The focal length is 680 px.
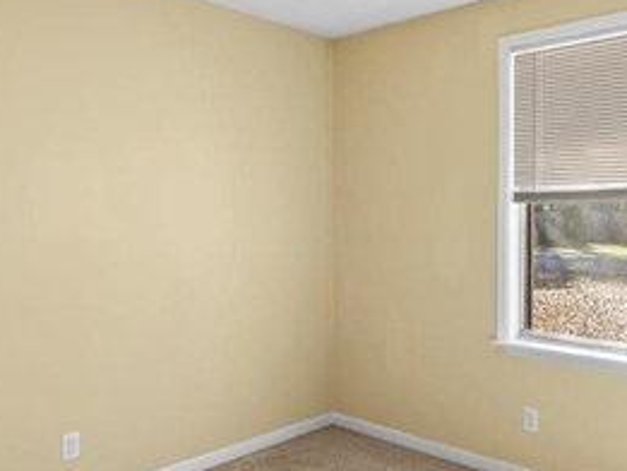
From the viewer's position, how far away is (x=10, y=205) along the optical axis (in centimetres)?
324

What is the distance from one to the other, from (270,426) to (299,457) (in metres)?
0.32

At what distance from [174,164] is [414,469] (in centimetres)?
215

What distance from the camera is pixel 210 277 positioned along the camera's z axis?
400 cm

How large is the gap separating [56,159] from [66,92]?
325mm

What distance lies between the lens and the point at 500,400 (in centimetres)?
366

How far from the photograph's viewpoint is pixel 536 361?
3.48m

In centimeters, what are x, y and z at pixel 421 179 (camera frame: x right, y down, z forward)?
(67, -34, 403)

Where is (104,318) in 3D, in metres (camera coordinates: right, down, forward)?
(-1.01, 0.41, 3.57)

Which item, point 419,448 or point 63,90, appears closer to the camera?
point 63,90

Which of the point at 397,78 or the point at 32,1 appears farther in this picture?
the point at 397,78

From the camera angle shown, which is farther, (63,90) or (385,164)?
(385,164)

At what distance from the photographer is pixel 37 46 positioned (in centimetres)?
330

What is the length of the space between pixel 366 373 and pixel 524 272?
131 cm

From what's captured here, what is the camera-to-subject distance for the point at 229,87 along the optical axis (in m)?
4.04

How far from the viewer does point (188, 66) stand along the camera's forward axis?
12.6 ft

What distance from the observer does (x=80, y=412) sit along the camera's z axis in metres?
3.50

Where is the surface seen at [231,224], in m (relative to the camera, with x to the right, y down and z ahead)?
(-0.45, -0.07, 4.09)

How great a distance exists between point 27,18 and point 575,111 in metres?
2.64

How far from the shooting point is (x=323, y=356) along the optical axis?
462cm

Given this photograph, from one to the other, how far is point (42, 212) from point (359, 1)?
1972 mm
